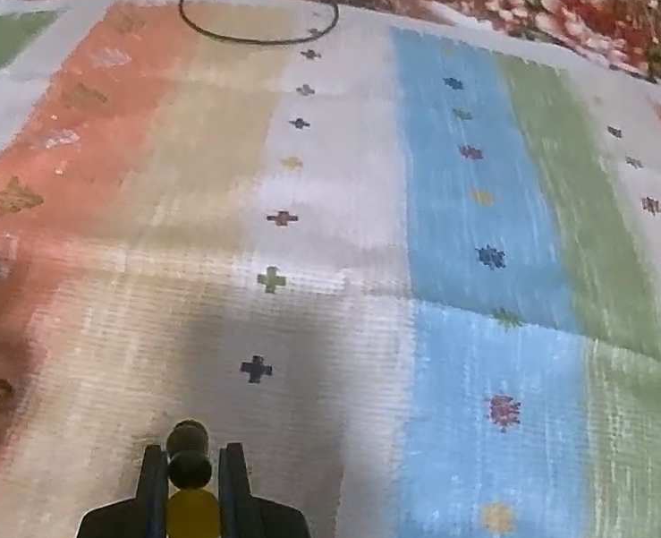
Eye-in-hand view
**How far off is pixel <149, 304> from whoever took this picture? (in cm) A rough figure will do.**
30 cm

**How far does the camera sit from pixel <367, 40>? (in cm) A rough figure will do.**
55 cm

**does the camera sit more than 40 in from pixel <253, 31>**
No

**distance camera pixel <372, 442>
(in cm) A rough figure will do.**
27 cm

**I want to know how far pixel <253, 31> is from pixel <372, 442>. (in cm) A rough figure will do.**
44 cm

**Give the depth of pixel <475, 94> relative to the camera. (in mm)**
510 mm

